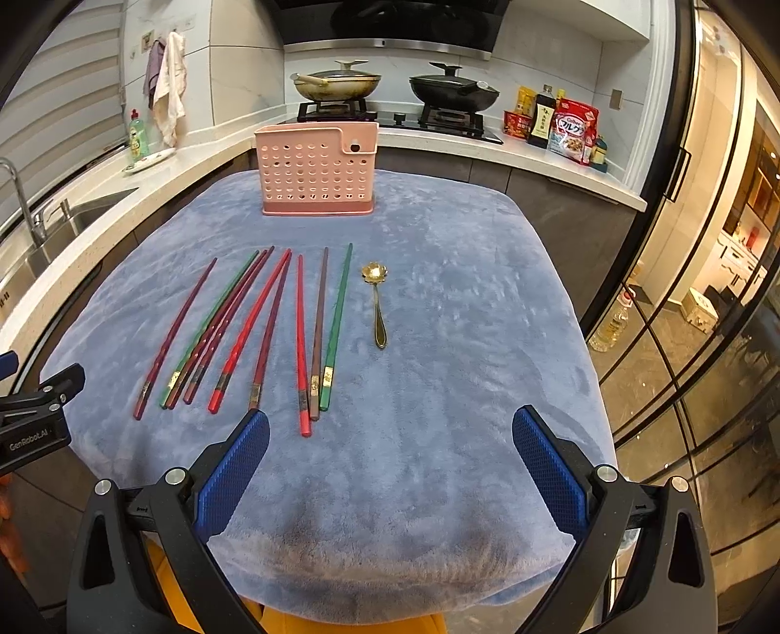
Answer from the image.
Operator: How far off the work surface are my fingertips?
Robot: 0.101 metres
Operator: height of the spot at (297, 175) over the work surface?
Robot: 0.069 metres
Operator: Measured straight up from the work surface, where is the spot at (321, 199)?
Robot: 0.026 metres
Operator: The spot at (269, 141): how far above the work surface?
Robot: 0.126 metres
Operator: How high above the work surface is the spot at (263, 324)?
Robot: 0.000 metres
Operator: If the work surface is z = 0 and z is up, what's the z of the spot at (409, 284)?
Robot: 0.000 metres
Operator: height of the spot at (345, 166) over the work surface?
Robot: 0.082 metres
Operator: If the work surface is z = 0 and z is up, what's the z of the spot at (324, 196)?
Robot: 0.030 metres
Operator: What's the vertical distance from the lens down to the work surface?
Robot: 0.221 metres
